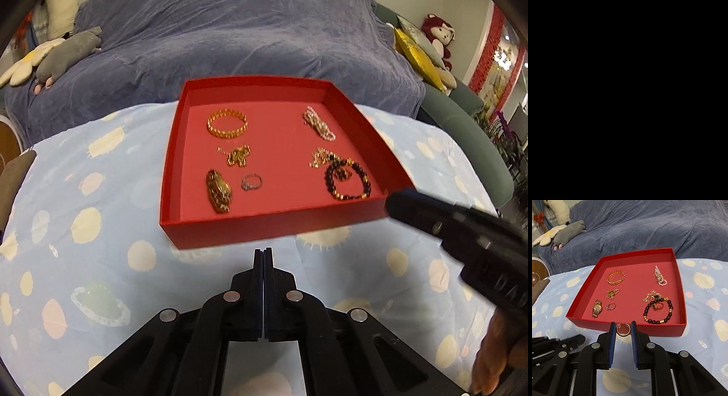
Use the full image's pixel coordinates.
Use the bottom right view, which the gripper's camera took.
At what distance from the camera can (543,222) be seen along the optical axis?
95.8cm

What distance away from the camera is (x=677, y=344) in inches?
6.80

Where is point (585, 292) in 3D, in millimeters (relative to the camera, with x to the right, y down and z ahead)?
(-122, -16, 282)

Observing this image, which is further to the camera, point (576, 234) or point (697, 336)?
point (576, 234)

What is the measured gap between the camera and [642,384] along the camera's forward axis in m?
0.140

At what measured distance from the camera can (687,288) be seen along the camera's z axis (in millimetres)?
247

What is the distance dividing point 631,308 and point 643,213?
1.013m

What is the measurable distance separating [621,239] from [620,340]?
72.3cm

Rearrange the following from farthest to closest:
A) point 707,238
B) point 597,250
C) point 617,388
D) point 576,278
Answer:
point 597,250
point 707,238
point 576,278
point 617,388

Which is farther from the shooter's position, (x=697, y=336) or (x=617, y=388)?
(x=697, y=336)

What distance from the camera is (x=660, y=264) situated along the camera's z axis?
0.323 meters

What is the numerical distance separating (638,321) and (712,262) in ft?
1.044

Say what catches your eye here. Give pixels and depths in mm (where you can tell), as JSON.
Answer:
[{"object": "sofa", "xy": [658, 225], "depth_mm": 633}, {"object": "patterned pale-blue tablecloth", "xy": [721, 305]}]

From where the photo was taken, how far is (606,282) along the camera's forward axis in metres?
0.336

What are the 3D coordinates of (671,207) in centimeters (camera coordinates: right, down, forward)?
(41.3, -85.4, 72.4)

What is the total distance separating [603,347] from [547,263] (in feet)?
4.472

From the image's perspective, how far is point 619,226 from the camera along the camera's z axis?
2.617 ft

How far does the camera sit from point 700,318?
0.623 feet
